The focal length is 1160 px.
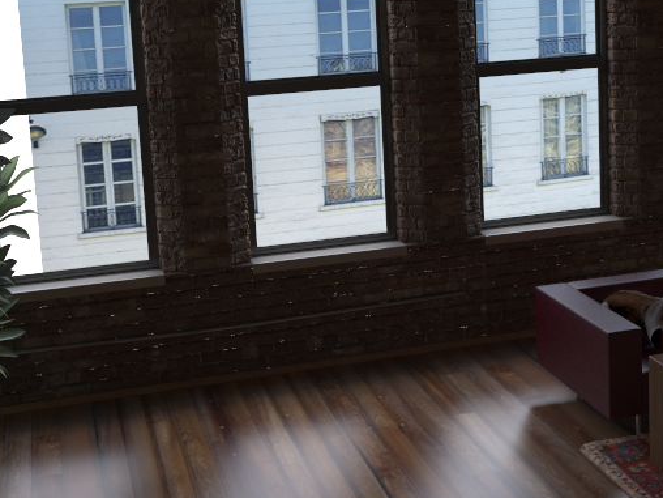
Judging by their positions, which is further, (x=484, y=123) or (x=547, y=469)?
(x=484, y=123)

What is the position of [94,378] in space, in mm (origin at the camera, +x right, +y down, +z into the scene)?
(-1356, 731, 6797)

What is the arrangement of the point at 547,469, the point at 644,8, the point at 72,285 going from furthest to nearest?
the point at 644,8, the point at 72,285, the point at 547,469

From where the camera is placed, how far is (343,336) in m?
7.12

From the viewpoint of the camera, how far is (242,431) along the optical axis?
627 cm

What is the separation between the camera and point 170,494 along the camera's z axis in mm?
5621

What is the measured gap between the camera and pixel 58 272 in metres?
6.76

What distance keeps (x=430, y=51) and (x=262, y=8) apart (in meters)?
1.03

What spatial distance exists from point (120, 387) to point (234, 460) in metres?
1.20

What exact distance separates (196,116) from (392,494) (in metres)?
2.41

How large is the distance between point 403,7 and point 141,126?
66.7 inches

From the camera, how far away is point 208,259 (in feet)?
22.3

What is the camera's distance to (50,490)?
5.74 meters

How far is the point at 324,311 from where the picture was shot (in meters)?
7.04

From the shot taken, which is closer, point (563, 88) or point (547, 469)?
point (547, 469)

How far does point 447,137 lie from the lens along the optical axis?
6.99 m

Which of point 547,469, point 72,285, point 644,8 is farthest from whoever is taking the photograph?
point 644,8

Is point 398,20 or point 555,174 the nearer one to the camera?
point 398,20

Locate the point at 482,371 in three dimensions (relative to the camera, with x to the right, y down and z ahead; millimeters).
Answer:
(887, 714, 6891)

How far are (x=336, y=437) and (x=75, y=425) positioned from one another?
57.7 inches

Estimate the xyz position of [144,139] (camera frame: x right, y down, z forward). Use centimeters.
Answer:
(-108, -64, 670)

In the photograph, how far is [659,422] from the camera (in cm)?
542

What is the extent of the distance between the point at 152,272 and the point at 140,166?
2.03 feet
